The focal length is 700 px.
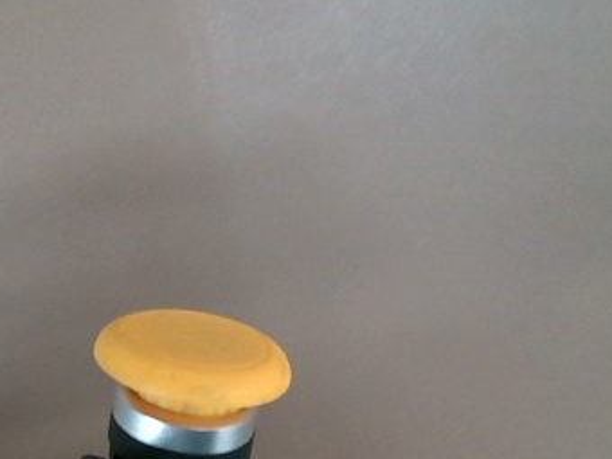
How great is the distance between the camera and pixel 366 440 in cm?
42.2

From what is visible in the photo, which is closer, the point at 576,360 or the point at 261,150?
the point at 261,150

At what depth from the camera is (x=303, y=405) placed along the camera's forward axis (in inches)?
16.30

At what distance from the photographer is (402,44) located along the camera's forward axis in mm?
379

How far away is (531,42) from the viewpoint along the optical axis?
386mm

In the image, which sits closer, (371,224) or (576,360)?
(371,224)

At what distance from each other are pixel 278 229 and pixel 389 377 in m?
0.110

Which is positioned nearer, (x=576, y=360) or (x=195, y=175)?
(x=195, y=175)

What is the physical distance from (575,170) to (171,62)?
22.5 cm

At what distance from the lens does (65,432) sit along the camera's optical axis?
0.404m

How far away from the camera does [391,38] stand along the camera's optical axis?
378 millimetres

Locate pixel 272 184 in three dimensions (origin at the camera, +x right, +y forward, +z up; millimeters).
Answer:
(-19, 387, 25)

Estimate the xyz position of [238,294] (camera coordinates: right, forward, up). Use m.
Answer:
(-0.039, 0.397, -0.037)

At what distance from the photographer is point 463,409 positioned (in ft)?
1.390

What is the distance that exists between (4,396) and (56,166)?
14.5 cm

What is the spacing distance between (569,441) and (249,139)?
0.262 meters

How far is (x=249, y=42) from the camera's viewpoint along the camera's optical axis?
37.1cm

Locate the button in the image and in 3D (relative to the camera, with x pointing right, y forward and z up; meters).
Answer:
(193, 398), at (-0.020, 0.124, -0.031)
